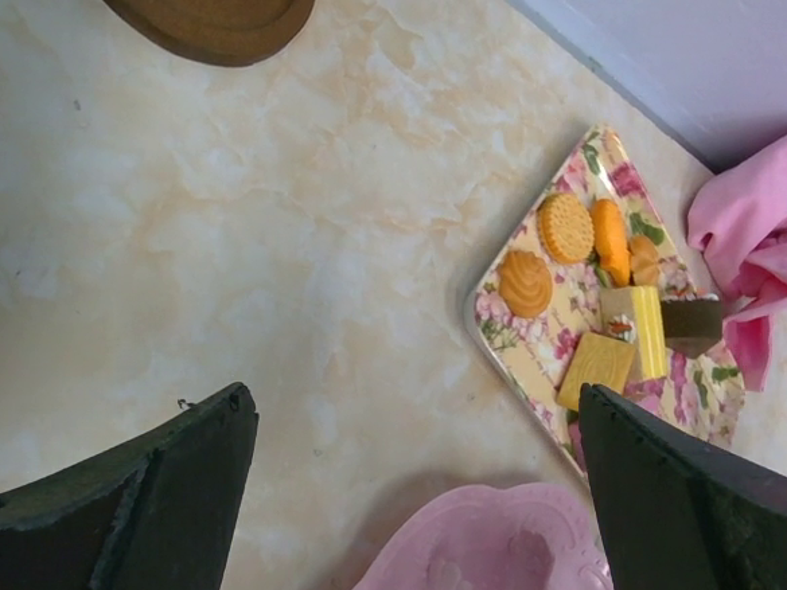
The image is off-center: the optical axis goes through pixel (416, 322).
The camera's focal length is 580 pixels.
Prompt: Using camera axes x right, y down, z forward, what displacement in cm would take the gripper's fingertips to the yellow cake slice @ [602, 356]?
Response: (12.3, 0.3, 23.5)

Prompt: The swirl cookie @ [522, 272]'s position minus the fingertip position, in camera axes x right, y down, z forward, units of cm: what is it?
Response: (6.4, -5.0, 20.1)

